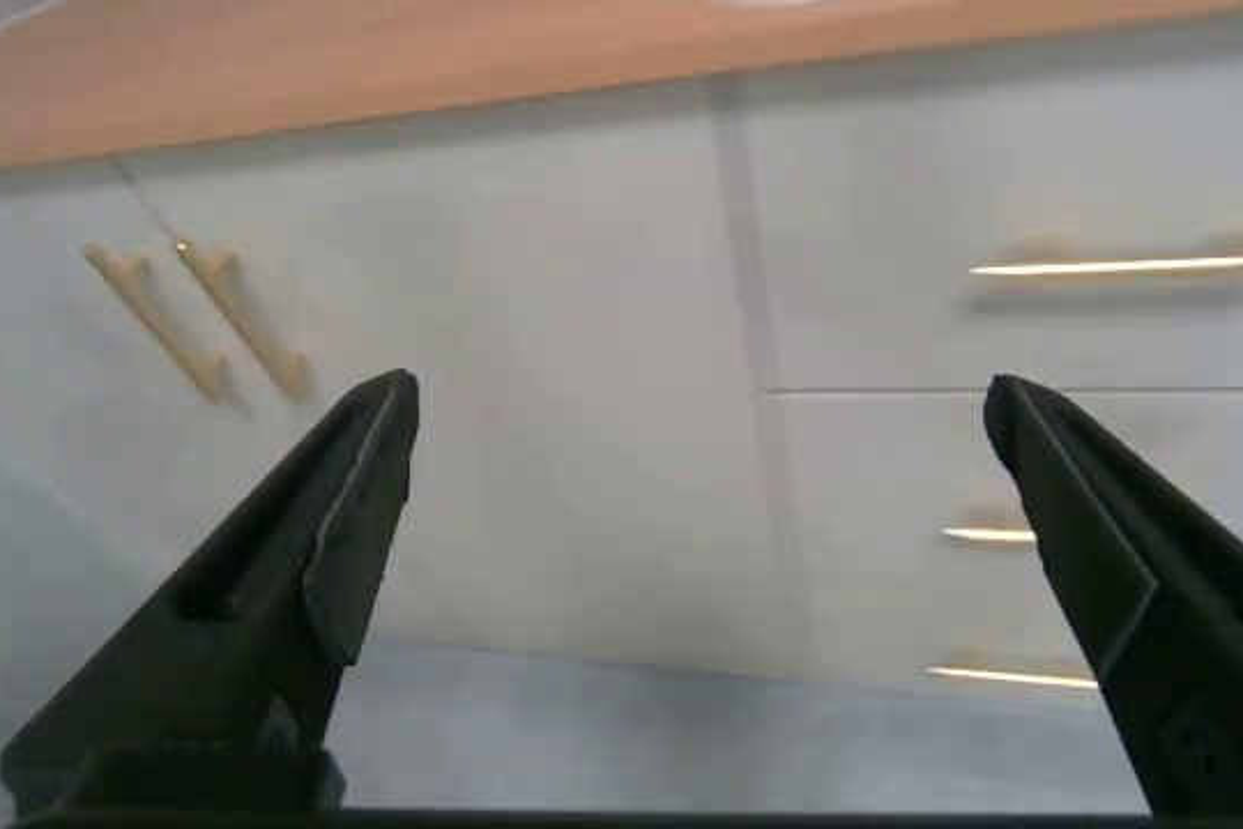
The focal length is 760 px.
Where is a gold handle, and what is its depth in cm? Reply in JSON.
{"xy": [284, 364], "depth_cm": 57.0}
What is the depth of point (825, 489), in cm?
56.3
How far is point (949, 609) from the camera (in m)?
0.65
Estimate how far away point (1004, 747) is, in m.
0.81
